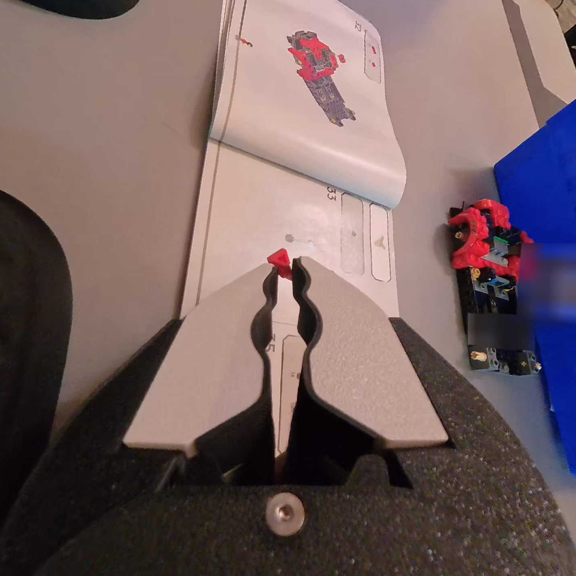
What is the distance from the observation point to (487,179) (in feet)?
0.995

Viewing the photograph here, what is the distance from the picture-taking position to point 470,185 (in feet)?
0.940

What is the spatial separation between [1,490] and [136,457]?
6.5 cm

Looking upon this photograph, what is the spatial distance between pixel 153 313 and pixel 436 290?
182mm

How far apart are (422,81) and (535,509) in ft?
1.131

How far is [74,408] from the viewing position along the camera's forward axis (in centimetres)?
11.7

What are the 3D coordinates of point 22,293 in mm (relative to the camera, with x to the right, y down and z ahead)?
(-86, 2, 106)

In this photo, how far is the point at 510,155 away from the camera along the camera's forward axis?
0.977 feet

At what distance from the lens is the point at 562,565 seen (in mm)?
47

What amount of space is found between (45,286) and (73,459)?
75mm

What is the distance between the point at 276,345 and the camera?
0.159m

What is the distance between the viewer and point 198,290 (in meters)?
0.149

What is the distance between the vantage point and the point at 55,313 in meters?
0.114

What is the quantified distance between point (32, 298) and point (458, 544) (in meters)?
0.129

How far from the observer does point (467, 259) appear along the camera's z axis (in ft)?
0.750

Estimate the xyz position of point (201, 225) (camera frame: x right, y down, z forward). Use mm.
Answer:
(-42, -30, 159)

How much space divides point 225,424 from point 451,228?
24.7cm

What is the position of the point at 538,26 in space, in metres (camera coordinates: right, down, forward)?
(0.403, -0.421, 0.523)
